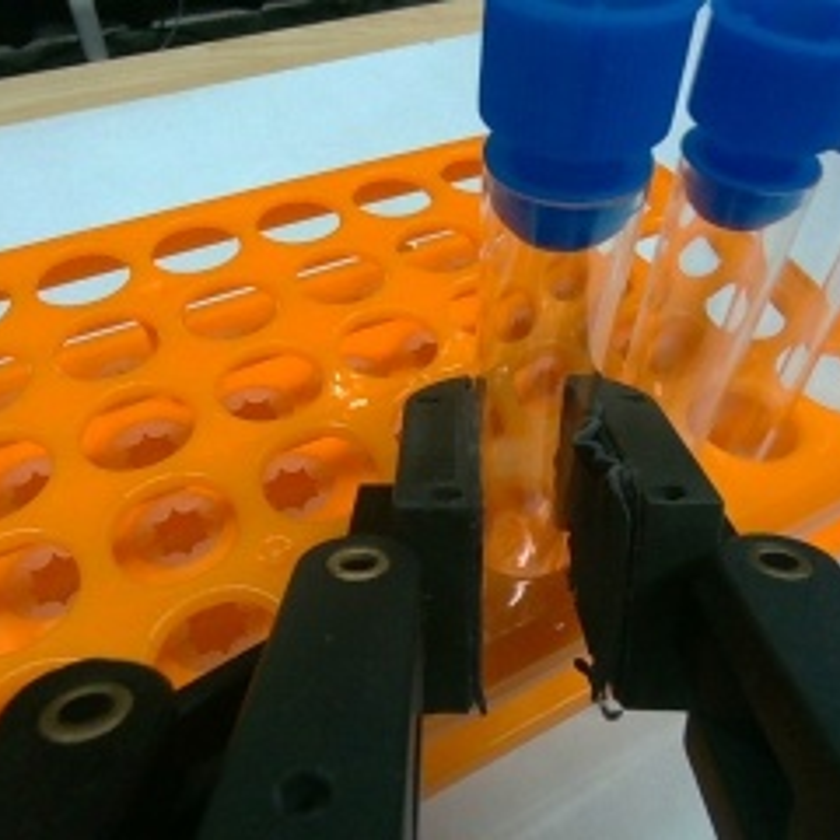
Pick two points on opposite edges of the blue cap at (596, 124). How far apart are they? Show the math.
True size ≈ 1.3 cm
Edges: (488, 124), (670, 124)
Apparent size = 670 − 488 = 182 px
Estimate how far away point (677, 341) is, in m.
0.084
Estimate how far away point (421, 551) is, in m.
0.074
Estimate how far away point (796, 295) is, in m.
0.104
